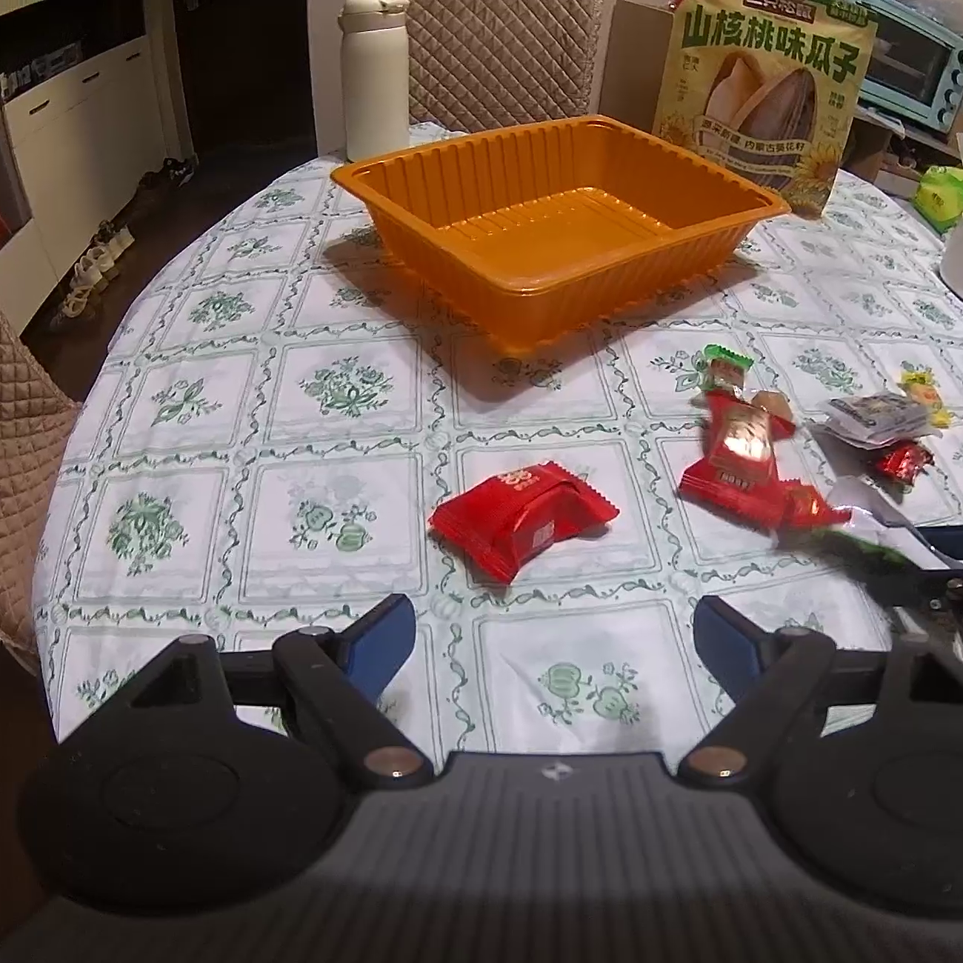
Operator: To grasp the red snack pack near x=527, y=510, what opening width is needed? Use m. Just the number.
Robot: 0.036
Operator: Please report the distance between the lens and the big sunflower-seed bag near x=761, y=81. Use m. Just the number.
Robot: 0.405
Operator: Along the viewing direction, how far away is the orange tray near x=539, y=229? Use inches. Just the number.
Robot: 16.2
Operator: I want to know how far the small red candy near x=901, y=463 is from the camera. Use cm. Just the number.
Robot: 27.8
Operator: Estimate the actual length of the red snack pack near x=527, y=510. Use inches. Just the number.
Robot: 2.2
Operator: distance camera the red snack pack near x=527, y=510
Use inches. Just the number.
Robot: 8.6
